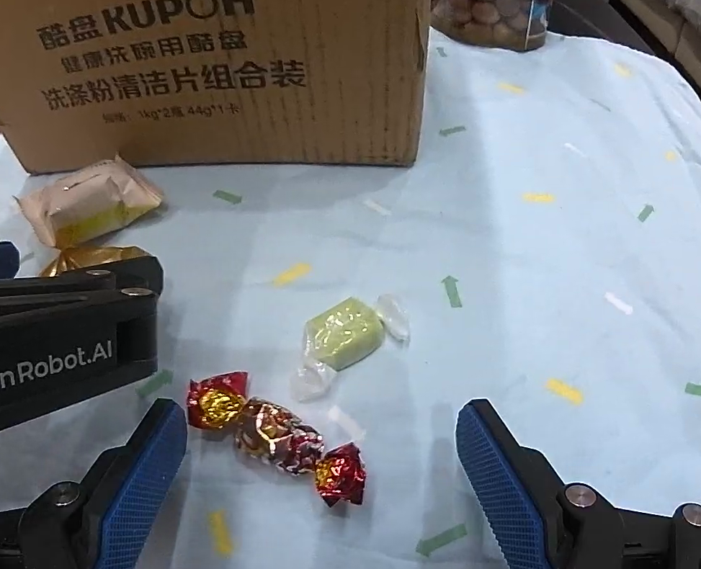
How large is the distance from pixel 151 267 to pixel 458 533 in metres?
0.135

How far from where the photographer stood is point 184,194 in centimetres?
20.0

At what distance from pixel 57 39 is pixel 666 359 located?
0.947 feet

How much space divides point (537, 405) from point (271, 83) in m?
0.159

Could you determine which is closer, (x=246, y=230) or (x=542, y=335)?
(x=542, y=335)

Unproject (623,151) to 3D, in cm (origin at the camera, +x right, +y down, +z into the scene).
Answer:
(15.8, -7.5, 21.2)

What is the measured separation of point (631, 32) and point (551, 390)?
42.2 centimetres

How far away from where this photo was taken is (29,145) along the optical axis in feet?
0.642

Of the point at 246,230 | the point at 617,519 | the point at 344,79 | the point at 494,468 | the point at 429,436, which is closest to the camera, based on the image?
the point at 617,519

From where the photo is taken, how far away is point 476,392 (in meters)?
0.142

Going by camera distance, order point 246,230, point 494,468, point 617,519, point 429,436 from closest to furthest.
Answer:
point 617,519 < point 494,468 < point 429,436 < point 246,230

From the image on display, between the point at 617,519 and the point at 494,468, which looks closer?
the point at 617,519

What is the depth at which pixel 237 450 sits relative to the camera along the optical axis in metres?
0.133

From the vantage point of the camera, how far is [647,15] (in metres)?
0.947

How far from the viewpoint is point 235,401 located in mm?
134

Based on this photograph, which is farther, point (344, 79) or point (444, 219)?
point (444, 219)

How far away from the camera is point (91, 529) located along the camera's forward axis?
63mm

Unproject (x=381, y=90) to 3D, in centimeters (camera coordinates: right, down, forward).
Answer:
(1.3, -7.8, 16.7)

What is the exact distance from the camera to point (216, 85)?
168mm

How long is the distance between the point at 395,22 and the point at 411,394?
0.429 feet

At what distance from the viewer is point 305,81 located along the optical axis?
16.6 cm

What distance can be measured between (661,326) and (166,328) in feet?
0.657

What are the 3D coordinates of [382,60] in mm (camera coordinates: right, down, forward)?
(13, -86, 155)
